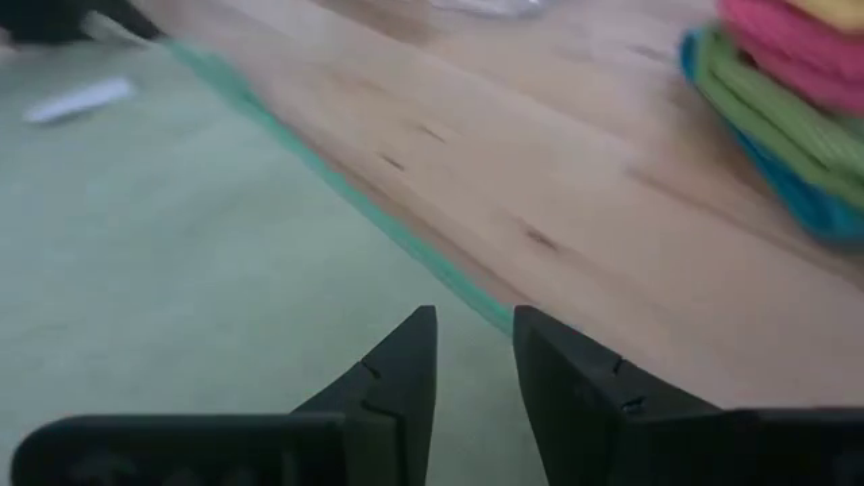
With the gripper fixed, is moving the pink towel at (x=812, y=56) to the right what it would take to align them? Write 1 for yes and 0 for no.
0
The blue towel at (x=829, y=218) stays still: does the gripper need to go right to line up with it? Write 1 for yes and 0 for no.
1
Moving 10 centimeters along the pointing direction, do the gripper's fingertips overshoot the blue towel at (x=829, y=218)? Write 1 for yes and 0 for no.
1
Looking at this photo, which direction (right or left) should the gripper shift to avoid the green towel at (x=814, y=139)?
Left
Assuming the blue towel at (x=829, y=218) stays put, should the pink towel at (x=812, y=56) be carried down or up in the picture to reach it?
Down
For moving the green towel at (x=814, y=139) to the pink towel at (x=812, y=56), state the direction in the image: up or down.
Up
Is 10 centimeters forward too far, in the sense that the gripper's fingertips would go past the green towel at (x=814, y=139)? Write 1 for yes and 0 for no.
1
